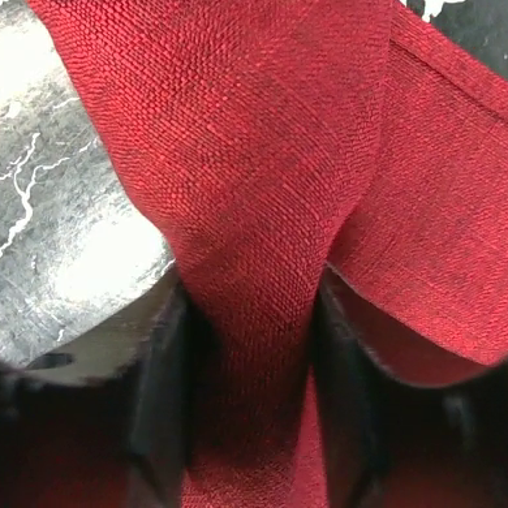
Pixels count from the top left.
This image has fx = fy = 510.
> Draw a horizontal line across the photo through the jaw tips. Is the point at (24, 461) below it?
yes
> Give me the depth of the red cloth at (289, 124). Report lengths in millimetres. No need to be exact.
102 mm
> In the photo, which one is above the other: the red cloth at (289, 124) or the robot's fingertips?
the red cloth at (289, 124)
